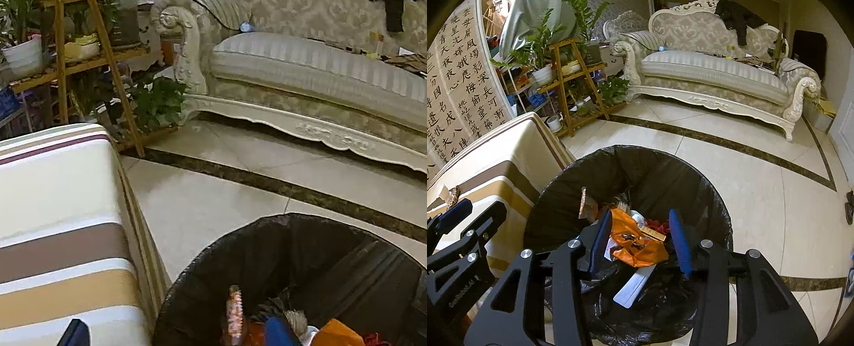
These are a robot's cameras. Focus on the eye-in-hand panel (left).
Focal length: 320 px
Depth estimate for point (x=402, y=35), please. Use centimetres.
149.4 cm.
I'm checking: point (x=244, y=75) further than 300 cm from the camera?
No.
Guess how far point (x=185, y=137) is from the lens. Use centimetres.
157.1 cm.
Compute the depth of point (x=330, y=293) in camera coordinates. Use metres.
0.301 m.
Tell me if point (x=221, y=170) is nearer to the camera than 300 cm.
Yes.
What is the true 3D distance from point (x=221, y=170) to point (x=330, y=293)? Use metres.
1.061 m.
